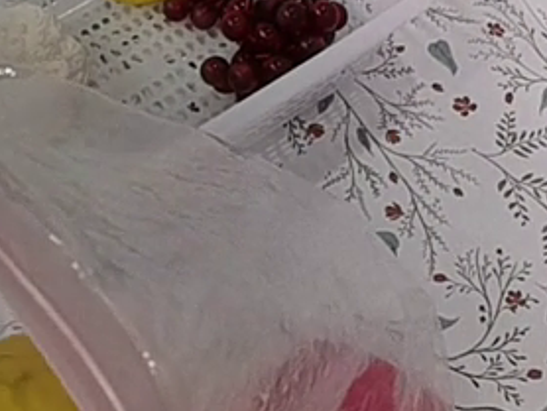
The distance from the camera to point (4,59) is 0.394 m.
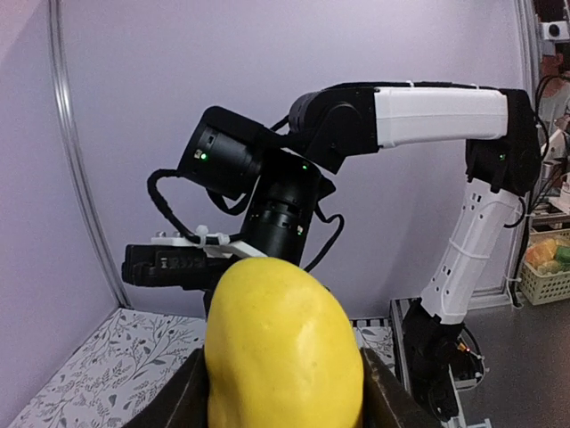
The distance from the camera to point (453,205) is 0.544 m.
